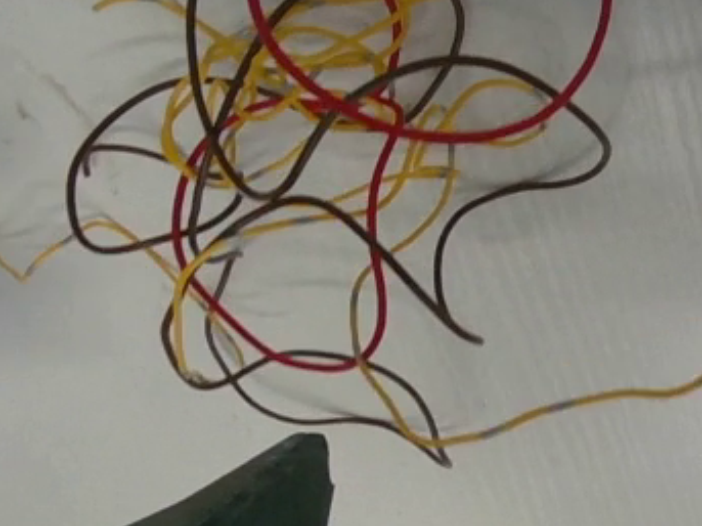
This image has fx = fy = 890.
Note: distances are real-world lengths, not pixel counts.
- How far does the spot at (224, 105) sit from the spot at (5, 181)? No need to be exact. Answer in a sentence.
- Between the spot at (5, 181) and the spot at (224, 105), the distance is 0.08 m.
- I need to know which is nearer the camera, the spot at (355, 490) or the spot at (224, 105). Answer in a sentence.
- Of the spot at (355, 490) and the spot at (224, 105), nearest the camera position is the spot at (224, 105).
- Calculate the distance from the spot at (445, 326) to the spot at (453, 375). No need to be exact. Answer in a sentence.
- The segment joining the spot at (445, 326) and the spot at (453, 375) has a length of 0.02 m.
- camera to the spot at (453, 375) longer than camera to the spot at (678, 299)? Yes or no?
- yes
- The spot at (445, 326) — depth? No need to be exact. Answer in a sentence.
- Looking through the camera, the spot at (445, 326) is about 0.25 m away.
- Distance of the spot at (572, 205) from the lens? No need to be exact. Tell me briefly.
- The spot at (572, 205) sits 0.22 m from the camera.
- Q: distance between the spot at (678, 299) and the spot at (355, 490)? No need to be exact. Answer in a sentence.
- A string stretched from the spot at (678, 299) to the spot at (355, 490) would measure 0.14 m.
